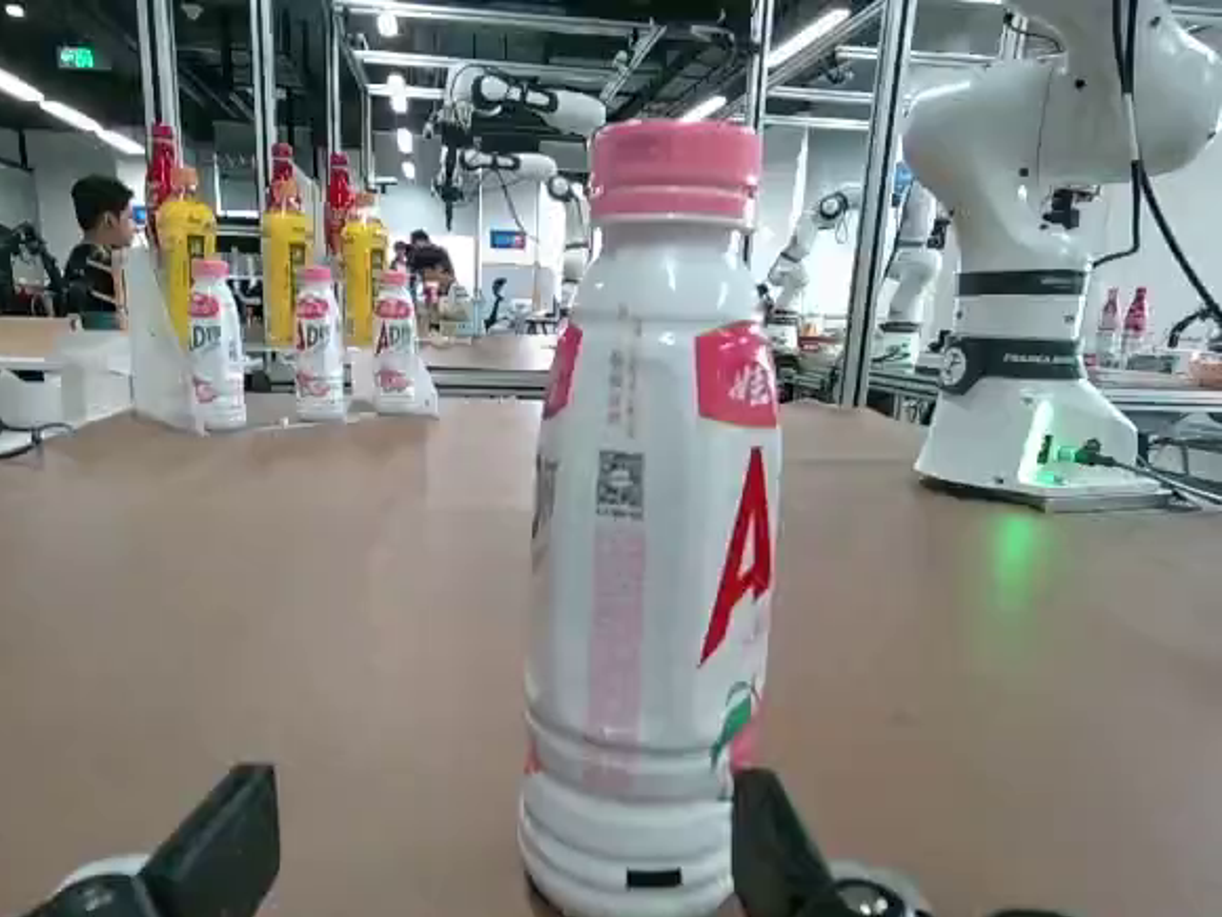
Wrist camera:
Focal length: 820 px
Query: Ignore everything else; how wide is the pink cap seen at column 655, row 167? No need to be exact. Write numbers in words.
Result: two centimetres
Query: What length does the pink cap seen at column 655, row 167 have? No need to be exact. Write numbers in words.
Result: four centimetres
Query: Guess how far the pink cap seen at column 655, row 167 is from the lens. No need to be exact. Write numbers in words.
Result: eighteen centimetres
